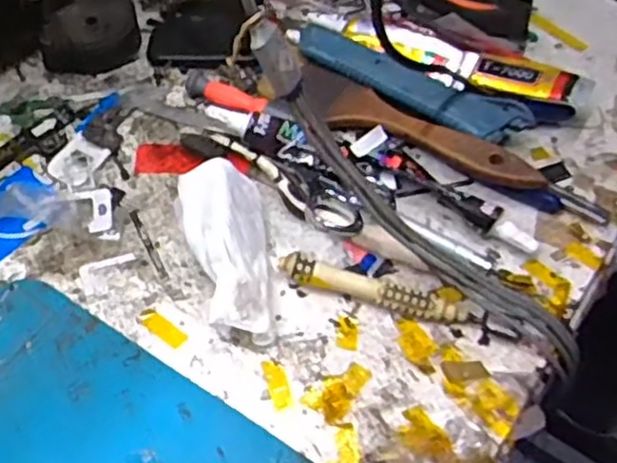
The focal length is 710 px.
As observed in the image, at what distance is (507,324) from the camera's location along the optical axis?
35.3 centimetres

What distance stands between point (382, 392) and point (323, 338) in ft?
0.123

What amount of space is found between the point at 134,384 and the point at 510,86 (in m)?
0.281

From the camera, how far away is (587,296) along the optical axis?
1.260 ft

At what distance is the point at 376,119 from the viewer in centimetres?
42.6

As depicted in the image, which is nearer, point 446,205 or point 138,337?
point 138,337

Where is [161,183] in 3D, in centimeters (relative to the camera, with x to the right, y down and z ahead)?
(-8.3, -2.7, 39.6)

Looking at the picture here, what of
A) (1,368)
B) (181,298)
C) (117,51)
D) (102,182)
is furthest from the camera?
(117,51)

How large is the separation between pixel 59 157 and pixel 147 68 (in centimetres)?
9.4

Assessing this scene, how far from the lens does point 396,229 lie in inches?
13.23

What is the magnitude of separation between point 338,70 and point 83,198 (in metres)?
0.172

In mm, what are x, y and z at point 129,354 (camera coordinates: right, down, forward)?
(-85, 58, 329)

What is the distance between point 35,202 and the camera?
14.54 inches

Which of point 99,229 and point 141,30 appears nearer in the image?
point 99,229

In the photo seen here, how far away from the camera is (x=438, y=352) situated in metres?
0.349

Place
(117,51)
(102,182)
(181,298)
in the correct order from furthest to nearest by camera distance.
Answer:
(117,51), (102,182), (181,298)

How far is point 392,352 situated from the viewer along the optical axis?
346 millimetres

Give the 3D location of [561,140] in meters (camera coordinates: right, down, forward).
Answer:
(0.149, -0.054, 0.449)

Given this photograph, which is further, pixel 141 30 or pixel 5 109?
pixel 141 30

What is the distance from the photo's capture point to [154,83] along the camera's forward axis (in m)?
0.447

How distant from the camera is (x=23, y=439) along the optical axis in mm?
300

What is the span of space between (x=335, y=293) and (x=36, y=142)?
0.629 feet

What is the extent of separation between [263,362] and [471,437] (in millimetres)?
97
